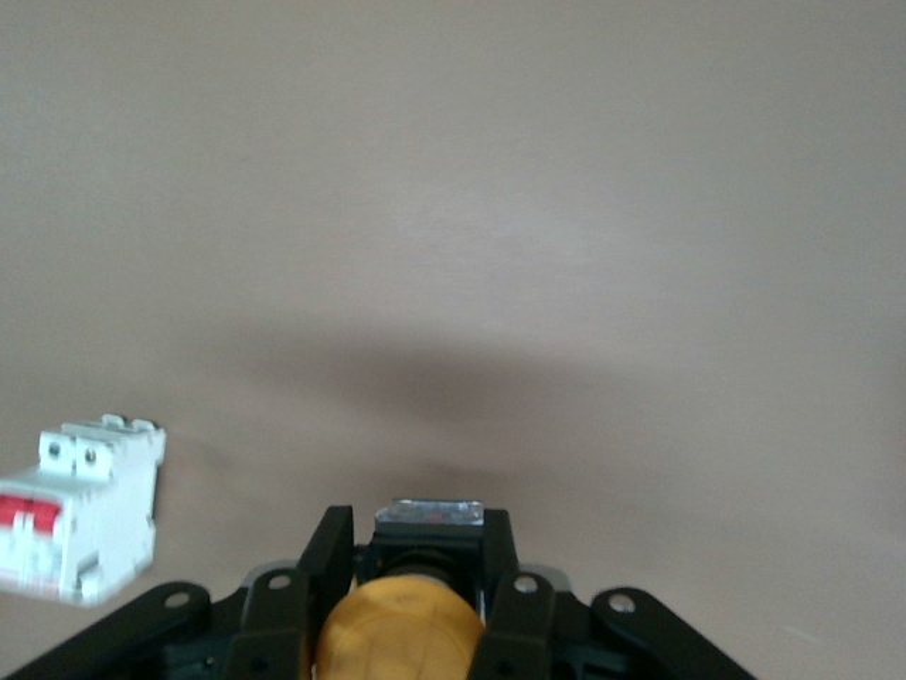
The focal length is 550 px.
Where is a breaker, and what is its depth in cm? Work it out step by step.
Pixel: (78, 517)
Endpoints: (67, 602), (87, 423)
Apparent size = √((87 − 67)² + (602 − 423)²) = 180 px
Real size ≈ 8.1 cm
Distance from the camera = focal length × real size ÷ apparent size = 550 × 8.1 ÷ 180 = 24.8 cm
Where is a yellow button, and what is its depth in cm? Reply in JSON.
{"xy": [398, 629], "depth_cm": 11.5}
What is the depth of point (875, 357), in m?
0.271
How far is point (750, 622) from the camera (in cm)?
28.5
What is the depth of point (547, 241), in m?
0.274
